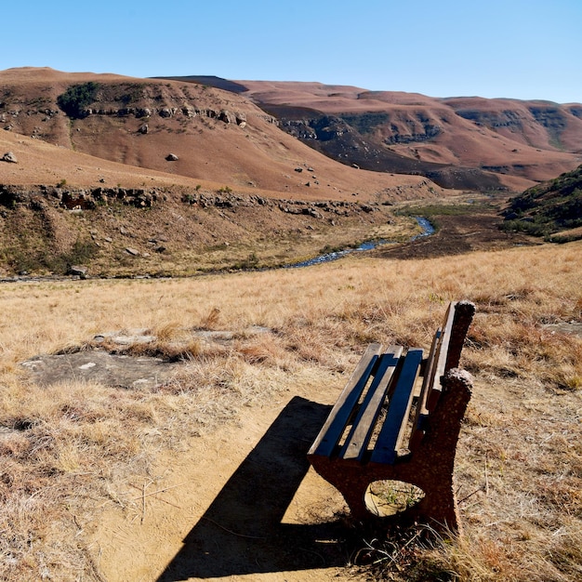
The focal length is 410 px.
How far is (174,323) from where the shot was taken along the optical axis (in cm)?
757

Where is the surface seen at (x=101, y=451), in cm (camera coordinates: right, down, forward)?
(-173, 147, 375)

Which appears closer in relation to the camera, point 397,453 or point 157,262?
point 397,453

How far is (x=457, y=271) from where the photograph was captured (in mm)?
12500

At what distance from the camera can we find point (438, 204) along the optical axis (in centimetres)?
7969

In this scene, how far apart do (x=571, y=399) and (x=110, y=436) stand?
4719 mm

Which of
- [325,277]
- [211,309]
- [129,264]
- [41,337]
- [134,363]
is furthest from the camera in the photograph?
[129,264]

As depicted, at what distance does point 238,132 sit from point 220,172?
1914cm

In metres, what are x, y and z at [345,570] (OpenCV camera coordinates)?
(0.36, 1.84, 2.70)

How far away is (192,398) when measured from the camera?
4.77 m

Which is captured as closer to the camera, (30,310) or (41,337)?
(41,337)

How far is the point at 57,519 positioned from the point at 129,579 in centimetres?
78

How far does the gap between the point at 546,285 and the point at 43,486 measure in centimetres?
875

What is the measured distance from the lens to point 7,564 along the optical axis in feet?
8.47

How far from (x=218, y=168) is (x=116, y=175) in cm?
2228

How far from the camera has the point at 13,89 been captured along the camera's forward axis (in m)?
78.9

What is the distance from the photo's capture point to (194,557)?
2809mm

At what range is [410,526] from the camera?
284 centimetres

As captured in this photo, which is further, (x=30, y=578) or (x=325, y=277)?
(x=325, y=277)

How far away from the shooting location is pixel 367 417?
127 inches

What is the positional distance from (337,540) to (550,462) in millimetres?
1907

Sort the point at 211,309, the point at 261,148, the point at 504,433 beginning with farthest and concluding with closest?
the point at 261,148 → the point at 211,309 → the point at 504,433

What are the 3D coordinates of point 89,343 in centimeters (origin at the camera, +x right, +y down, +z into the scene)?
(-338, 88, 689)
